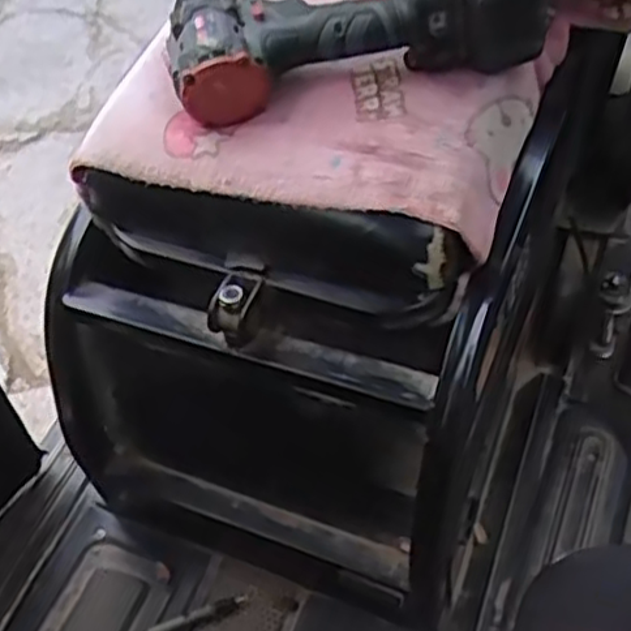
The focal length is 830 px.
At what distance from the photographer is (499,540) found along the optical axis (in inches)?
28.80

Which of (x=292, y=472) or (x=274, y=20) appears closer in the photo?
(x=274, y=20)

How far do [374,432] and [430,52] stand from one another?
0.828ft

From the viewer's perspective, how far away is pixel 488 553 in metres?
0.722

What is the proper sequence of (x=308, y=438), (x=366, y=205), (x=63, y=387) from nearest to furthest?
1. (x=366, y=205)
2. (x=308, y=438)
3. (x=63, y=387)

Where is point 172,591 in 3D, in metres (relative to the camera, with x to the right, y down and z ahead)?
(-0.127, 0.244, 0.732)

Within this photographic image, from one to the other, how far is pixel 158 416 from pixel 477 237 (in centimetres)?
29.8

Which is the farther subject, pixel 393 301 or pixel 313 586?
pixel 313 586

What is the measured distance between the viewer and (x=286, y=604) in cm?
70.9

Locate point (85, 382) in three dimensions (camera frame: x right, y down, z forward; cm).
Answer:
(-18.3, 5.3, 65.3)

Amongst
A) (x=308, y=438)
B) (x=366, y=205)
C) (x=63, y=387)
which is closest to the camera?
(x=366, y=205)

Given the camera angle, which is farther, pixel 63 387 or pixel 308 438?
pixel 63 387

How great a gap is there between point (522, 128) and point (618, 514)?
363mm

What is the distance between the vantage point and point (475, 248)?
20.18 inches

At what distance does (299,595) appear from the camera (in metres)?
0.711

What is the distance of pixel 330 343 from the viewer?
0.569 meters

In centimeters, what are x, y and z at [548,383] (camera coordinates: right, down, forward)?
(22.7, 6.7, 81.2)

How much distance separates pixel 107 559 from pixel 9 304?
0.597 m

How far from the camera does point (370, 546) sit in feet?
2.110

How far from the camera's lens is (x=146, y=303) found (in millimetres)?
594

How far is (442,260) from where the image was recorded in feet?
1.673

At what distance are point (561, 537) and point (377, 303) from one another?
0.323m

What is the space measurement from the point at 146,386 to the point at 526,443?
38.2 cm
